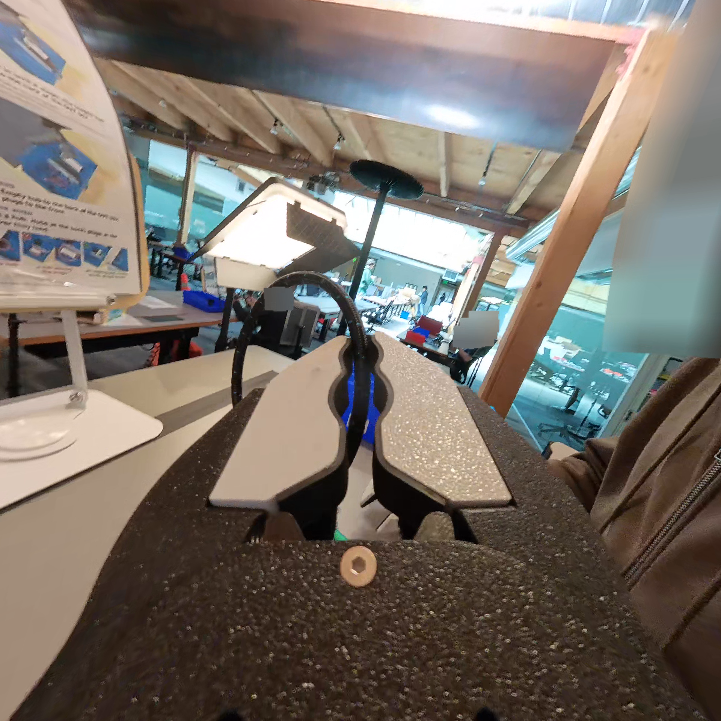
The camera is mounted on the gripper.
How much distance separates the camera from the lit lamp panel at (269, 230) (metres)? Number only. 0.63
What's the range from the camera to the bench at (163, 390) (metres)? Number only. 0.54
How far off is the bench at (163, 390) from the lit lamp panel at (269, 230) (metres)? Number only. 0.37
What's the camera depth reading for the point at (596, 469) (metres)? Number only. 0.43
